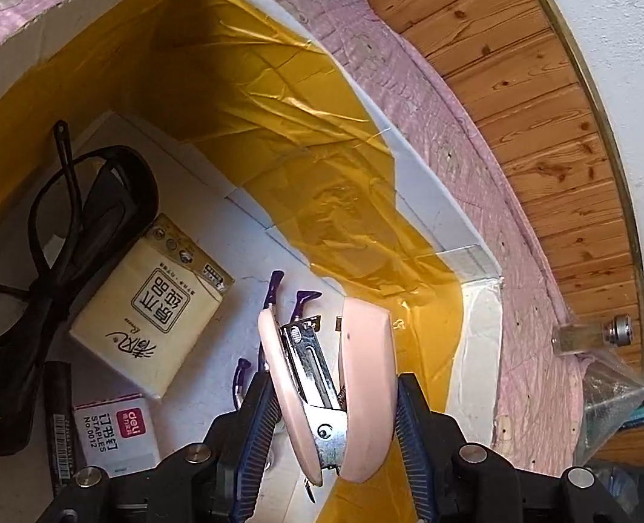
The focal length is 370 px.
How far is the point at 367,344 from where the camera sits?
0.106m

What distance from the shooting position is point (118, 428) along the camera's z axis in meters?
0.138

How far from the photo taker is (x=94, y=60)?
0.108 m

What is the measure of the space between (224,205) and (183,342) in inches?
3.45

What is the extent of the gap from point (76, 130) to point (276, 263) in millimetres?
144

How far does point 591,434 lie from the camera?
2.824 ft

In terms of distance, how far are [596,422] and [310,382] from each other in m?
1.235

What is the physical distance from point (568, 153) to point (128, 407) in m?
0.644

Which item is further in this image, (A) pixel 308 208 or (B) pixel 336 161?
(A) pixel 308 208

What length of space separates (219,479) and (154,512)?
0.72 inches

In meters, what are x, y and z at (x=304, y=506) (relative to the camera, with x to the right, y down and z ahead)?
(-0.013, 0.159, 0.206)

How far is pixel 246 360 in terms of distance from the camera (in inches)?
7.93

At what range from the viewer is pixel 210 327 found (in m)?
0.198

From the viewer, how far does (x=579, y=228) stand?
22.77 inches

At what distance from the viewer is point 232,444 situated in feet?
0.264

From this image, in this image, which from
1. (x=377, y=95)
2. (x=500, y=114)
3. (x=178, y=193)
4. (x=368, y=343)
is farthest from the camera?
(x=500, y=114)

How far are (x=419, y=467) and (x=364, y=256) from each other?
161mm

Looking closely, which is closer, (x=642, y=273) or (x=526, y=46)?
(x=526, y=46)

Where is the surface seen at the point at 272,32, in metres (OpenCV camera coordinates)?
(-0.019, -0.087, 0.121)

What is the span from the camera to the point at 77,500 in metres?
0.054

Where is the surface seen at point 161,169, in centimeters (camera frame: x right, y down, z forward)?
(-9.0, -5.2, 19.0)

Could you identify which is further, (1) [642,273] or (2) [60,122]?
(1) [642,273]

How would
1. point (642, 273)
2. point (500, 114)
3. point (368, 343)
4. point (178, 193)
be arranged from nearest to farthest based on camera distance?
point (368, 343), point (178, 193), point (500, 114), point (642, 273)
